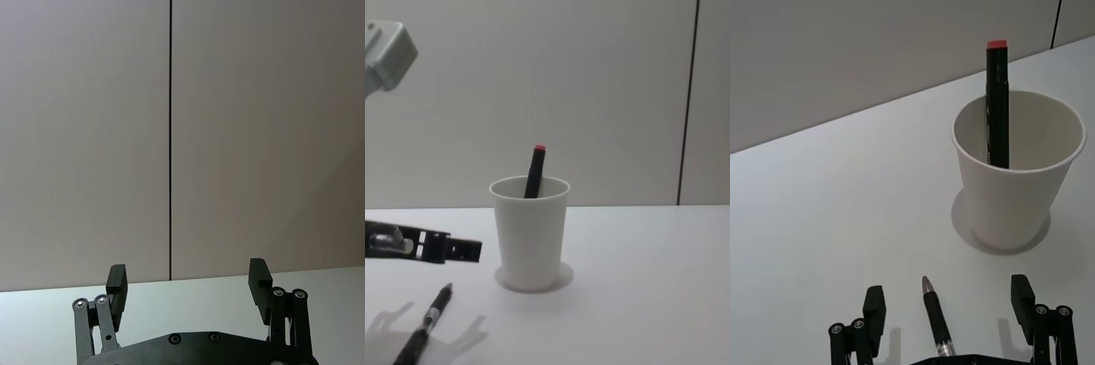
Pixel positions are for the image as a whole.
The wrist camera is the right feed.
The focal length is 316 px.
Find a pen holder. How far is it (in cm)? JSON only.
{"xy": [1017, 188], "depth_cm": 19.9}
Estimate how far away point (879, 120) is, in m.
0.412
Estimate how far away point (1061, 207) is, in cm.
30.0
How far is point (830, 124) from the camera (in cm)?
41.1
